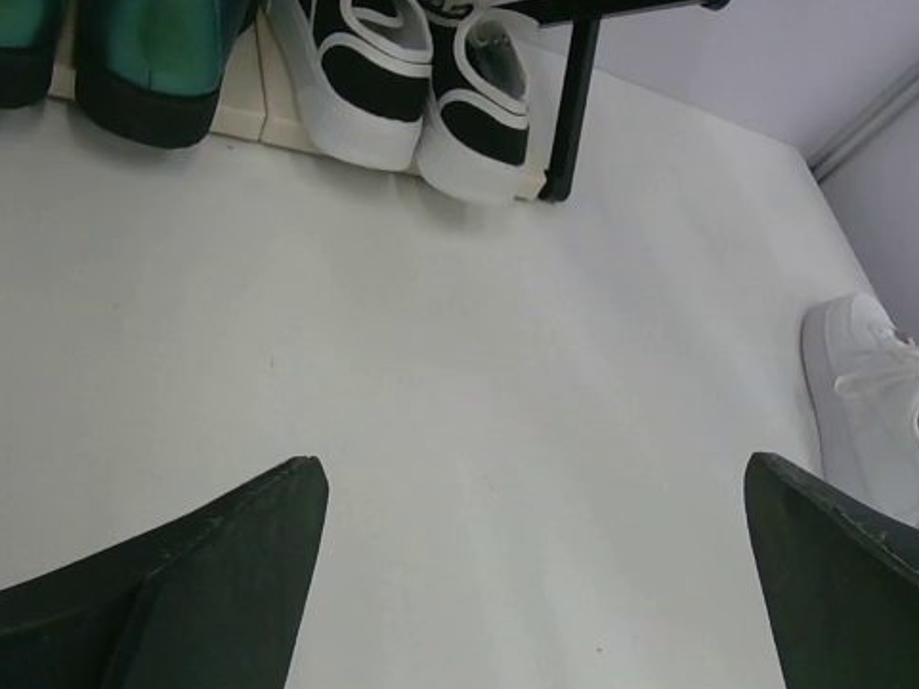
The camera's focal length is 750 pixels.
Prompt: Would the black-and-white sneaker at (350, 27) need to travel left to come in line with the gripper, which stays still?
a. No
b. Yes
Response: a

Prompt: If the goal is to move the gripper toward the green shoe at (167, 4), is the correct sideways direction left or right?
a. right
b. left
Response: b

Prompt: Does forward motion of 19 cm put the gripper's fingertips on the far side of the point level with the green shoe?
a. Yes
b. No
Response: b

